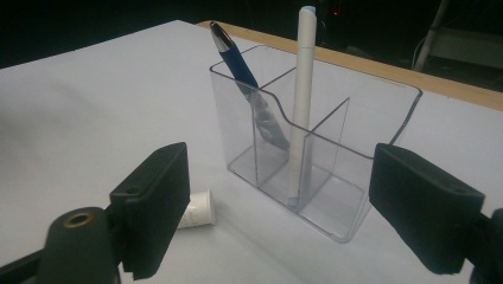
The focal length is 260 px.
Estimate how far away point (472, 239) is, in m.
0.063
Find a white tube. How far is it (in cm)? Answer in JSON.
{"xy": [306, 36], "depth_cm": 17.6}
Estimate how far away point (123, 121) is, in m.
0.316
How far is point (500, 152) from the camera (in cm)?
25.3
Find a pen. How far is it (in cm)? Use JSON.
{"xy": [266, 122], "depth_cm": 16.9}
